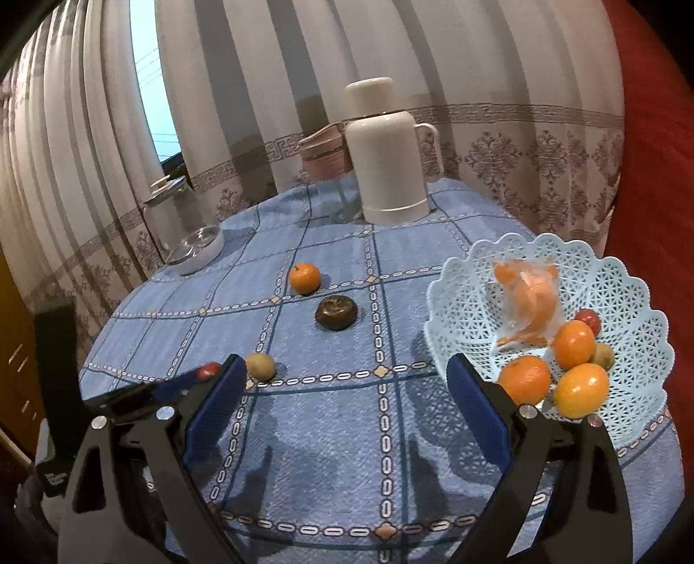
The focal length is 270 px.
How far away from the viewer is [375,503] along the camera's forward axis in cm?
12.4

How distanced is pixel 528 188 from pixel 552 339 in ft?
2.091

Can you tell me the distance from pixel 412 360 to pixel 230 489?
182 millimetres

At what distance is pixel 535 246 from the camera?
0.707ft

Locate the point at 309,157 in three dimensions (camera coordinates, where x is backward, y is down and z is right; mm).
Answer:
(-412, -214, -56)

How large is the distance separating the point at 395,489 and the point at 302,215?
0.531 meters

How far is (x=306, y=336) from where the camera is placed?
27.1 cm

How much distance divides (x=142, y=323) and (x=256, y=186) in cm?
45.3

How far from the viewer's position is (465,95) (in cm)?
45.5

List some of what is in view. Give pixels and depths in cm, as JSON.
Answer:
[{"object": "basket", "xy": [473, 300], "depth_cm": 21.8}]

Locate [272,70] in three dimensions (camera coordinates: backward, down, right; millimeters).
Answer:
(-462, -503, -168)

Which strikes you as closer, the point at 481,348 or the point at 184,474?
the point at 184,474

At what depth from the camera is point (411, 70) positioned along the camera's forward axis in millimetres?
473

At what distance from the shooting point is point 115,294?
73.8 centimetres

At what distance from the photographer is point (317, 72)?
1.481 feet

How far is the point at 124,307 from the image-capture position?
41.7cm

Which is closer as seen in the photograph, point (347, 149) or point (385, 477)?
point (385, 477)

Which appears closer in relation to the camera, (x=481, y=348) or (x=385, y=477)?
(x=385, y=477)
